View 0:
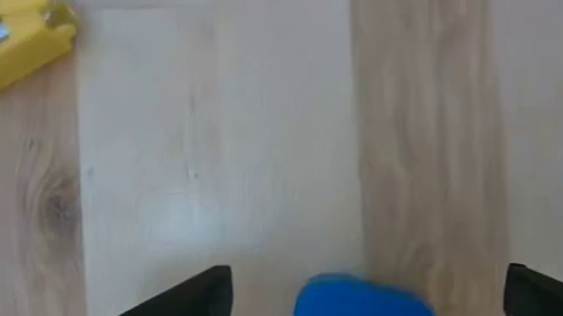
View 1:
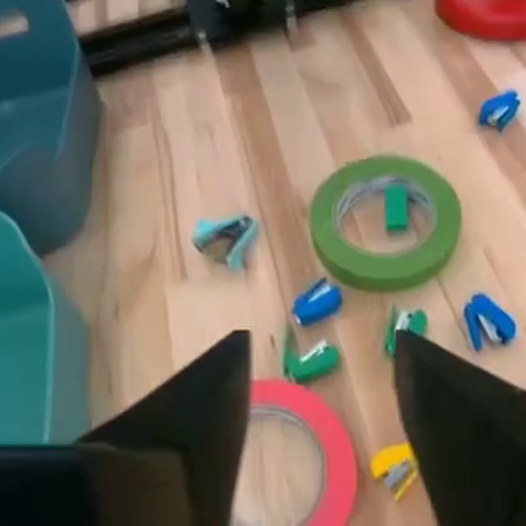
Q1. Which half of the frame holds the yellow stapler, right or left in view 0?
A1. left

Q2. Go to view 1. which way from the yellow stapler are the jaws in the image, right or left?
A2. left

